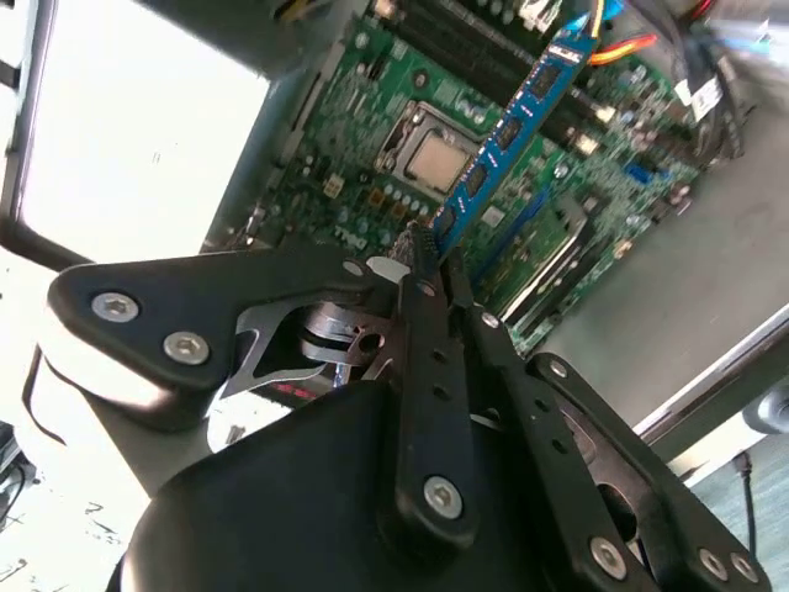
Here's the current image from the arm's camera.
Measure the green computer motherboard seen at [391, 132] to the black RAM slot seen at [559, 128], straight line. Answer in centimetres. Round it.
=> Approximately 11 cm.
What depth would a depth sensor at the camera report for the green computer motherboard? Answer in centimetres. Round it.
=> Approximately 32 cm.
